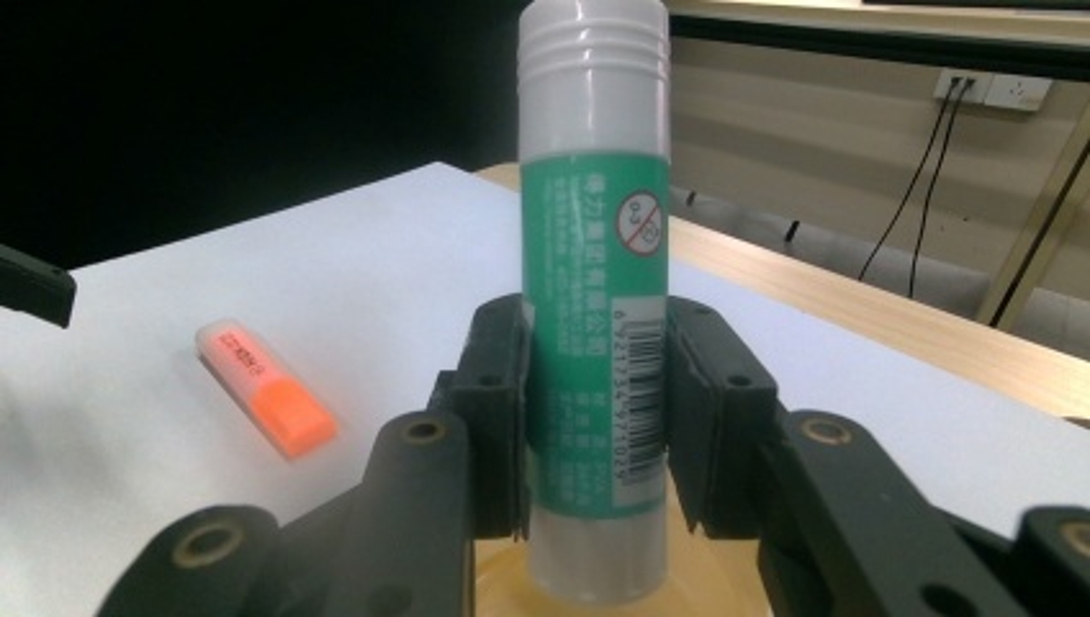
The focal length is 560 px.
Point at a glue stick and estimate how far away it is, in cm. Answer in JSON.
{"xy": [592, 42], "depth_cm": 8.4}
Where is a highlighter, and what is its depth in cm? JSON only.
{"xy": [296, 422], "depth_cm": 25.6}
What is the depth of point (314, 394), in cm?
29.1
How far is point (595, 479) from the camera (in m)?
0.090
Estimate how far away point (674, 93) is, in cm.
140.6
